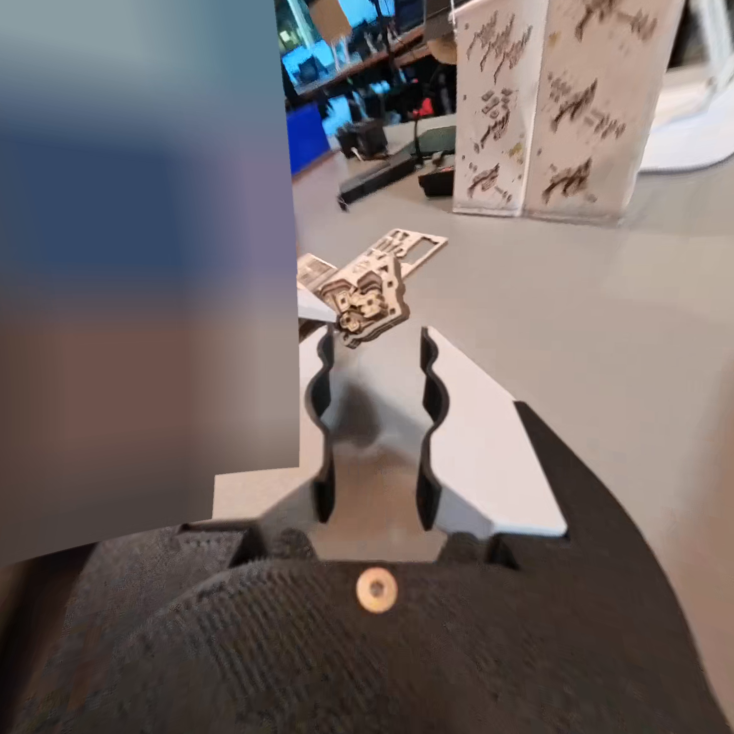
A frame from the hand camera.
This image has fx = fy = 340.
- Work out whether the folded white instruction sheet at <542, 109> or the punched-out wooden parts sheet at <412, 245> is the more distant one. Reply in plain English.
- The punched-out wooden parts sheet is farther.
- How far off is the surface at <343, 231> from whoever took this picture? A rough figure will do. Reply in plain English.
- It's about 48 centimetres away.
- Of the surface at <435, 585> and the surface at <298, 43>, which is a longer way from the camera? Reply in plain English.
- Looks like the surface at <298, 43>.
- How far is the surface at <488, 106> from me, looking through this camera? A rough figure will do. Reply in plain English.
- It's 30 centimetres away.
- How do the surface at <469, 629> and the surface at <456, 488> compare, which is closer to the camera? Reply in plain English.
- The surface at <469, 629>, by the look of it.
- Camera distance of the surface at <359, 265>? A rough figure will do. Reply in plain English.
- It's roughly 39 centimetres from the lens.
